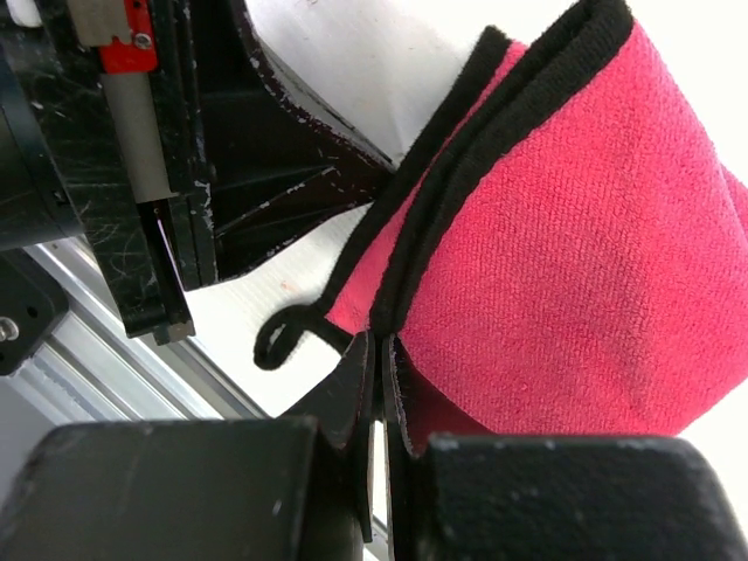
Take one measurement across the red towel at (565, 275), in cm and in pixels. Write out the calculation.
Actual span ≈ 13.8 cm
Edges: (408, 158), (724, 394)
Span in the image = √((724 - 408)² + (394 - 158)²) = 394 px
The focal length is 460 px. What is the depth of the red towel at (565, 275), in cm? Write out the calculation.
Depth = focal length · actual span / span in the image = 460 · 13.8 / 394 = 16.1 cm
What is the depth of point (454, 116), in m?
0.160
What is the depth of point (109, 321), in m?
0.233
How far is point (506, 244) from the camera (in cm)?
15.0
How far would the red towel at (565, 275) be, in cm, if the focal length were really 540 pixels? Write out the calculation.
Depth = focal length · actual span / span in the image = 540 · 13.8 / 394 = 18.9 cm
